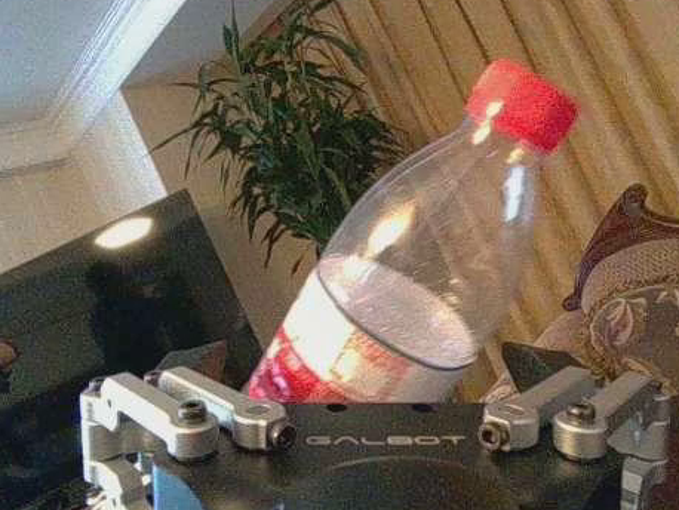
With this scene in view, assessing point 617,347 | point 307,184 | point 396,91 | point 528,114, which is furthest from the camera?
point 396,91

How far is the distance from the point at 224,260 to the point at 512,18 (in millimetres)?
1717

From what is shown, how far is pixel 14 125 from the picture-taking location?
3.13 meters

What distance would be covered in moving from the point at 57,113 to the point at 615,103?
284.1 cm

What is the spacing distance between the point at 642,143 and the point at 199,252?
71.91 inches

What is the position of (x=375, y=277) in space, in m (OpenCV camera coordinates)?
(0.011, 0.007, 0.182)

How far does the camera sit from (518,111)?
17.5 centimetres

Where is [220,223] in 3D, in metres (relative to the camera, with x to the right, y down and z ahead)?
(-0.604, -0.164, 2.946)

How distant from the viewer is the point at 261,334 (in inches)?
114.41

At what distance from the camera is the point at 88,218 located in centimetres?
336.4

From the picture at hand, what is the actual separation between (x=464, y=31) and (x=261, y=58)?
0.88 m

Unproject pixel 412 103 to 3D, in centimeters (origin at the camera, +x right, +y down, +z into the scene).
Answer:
(34.6, -71.5, 268.9)

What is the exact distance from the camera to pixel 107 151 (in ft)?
9.91

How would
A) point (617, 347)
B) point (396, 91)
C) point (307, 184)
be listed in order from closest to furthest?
point (617, 347) → point (307, 184) → point (396, 91)

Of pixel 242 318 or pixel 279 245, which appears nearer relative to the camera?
pixel 242 318

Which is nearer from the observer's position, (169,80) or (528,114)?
(528,114)

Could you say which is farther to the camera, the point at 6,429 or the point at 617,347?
the point at 6,429

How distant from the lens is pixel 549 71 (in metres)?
2.23

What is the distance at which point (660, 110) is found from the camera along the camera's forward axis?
2036 millimetres

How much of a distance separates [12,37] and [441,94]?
185.4 cm

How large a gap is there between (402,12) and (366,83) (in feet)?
1.25

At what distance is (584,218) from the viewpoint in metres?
2.36

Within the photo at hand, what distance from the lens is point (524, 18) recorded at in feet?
7.34
